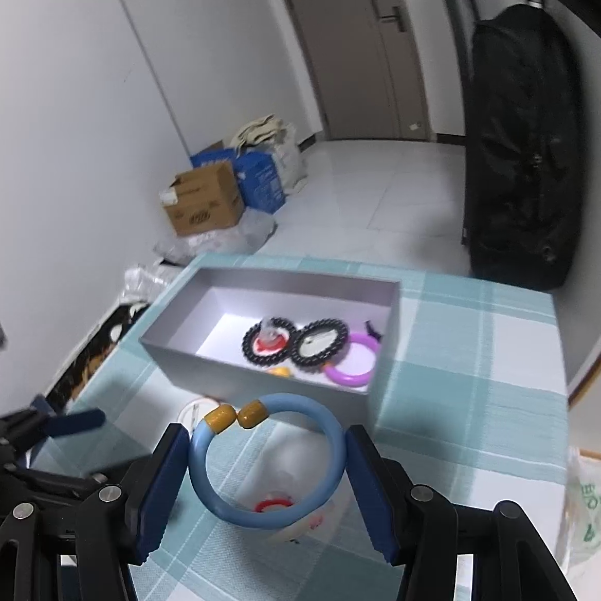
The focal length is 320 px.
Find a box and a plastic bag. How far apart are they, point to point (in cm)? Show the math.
Box: at (203, 200), depth ≈ 106.1 cm
Plastic bag: at (247, 237), depth ≈ 113.7 cm
Offset in the image plane ≈ 20.3 cm
Depth offset = 113.7 - 106.1 = 7.6 cm
Distance = √(offset in the image plane² + depth offset²) = √(20.3² + 7.6²) = 21.7 cm
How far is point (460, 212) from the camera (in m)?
1.052
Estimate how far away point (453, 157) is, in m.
1.461
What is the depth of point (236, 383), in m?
0.211
